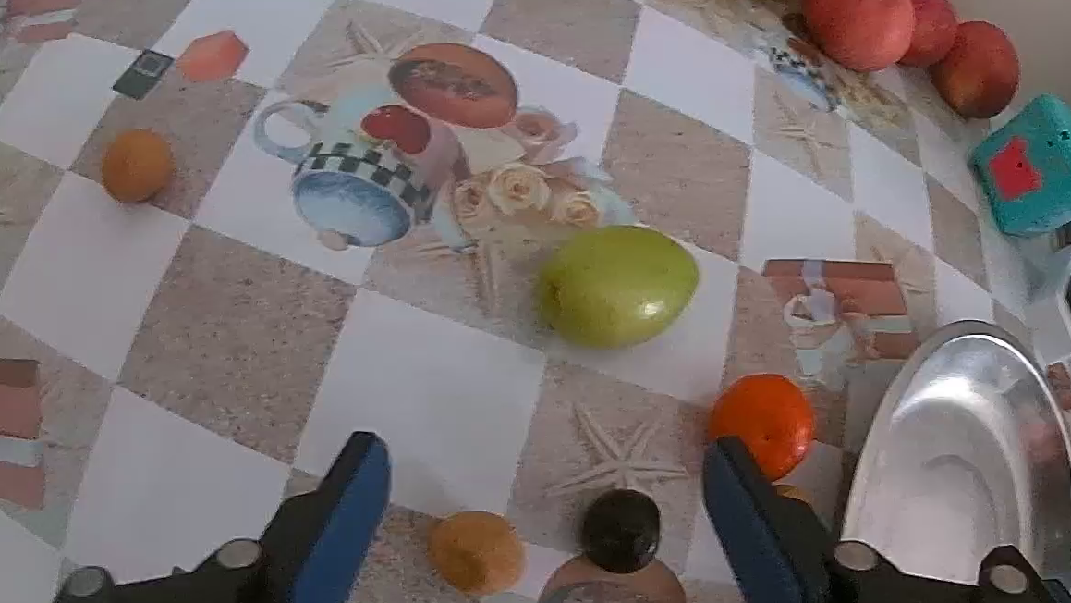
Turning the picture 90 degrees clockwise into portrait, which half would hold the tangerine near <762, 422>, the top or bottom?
bottom
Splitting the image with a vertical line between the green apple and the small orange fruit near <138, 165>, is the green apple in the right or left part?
right
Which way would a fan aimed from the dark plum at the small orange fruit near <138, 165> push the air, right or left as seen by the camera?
left
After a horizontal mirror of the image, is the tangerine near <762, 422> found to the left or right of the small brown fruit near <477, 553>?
left
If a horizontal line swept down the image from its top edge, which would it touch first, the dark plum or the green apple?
the green apple
